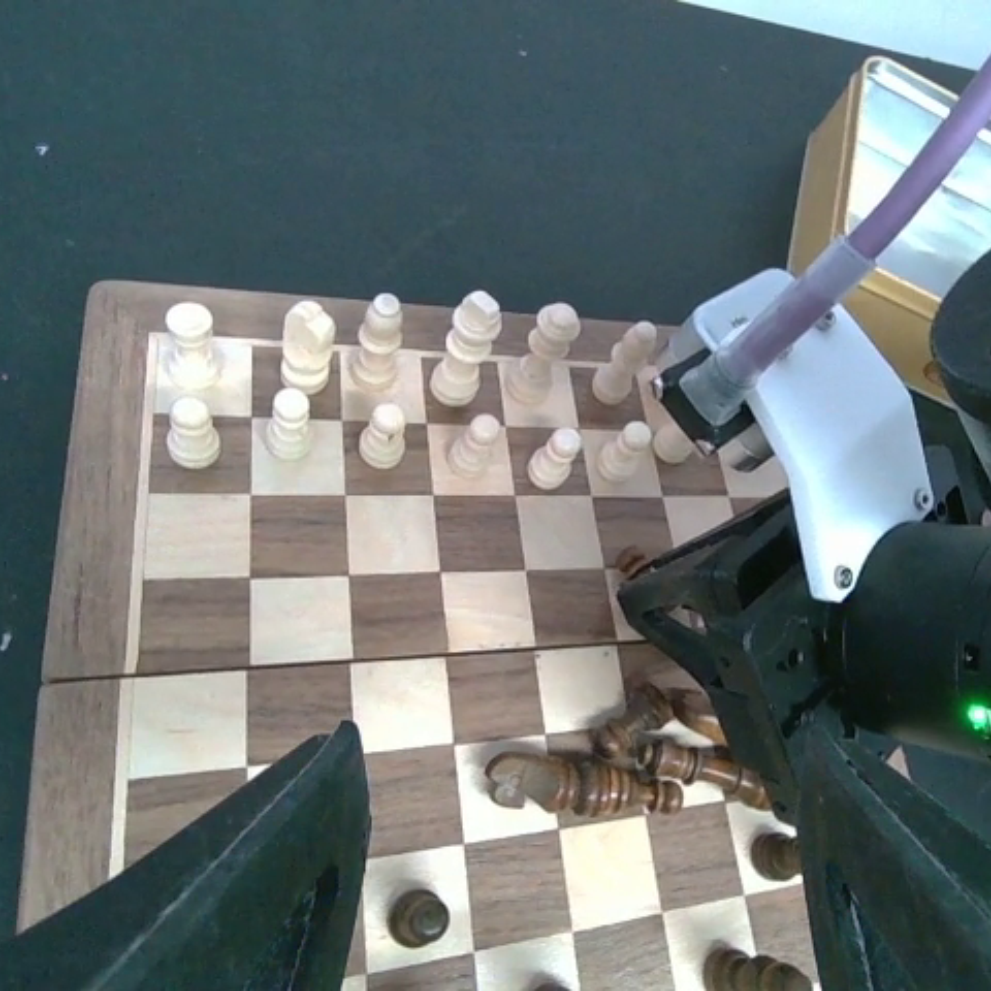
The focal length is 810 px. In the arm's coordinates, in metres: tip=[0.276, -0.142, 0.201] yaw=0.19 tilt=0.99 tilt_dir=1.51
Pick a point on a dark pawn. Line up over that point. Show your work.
Dark pawn: at (420, 917)
Going straight down, the gripper lands at: (381, 871)
Offset right in the picture ≈ 0.011 m
Offset up in the picture ≈ -0.012 m
Picture right, in the arm's axes = (cos(yaw), sin(yaw)) = (cos(0.19), sin(0.19)) = (0.982, 0.189)
Picture up, in the arm's axes = (-sin(yaw), cos(yaw)) = (-0.189, 0.982)
Move = offset right · picture right + offset up · picture up = 0.011 · (0.982, 0.189) + (-0.012) · (-0.189, 0.982) = (0.013, -0.010) m
Target = tip + move = (0.276, -0.142) + (0.013, -0.010) = (0.289, -0.152) m
Distance to move = √(0.013² + (-0.010)²) = 0.016 m
Lined up before the move (within 0.02 m)? 0.016 < 0.02, so yes
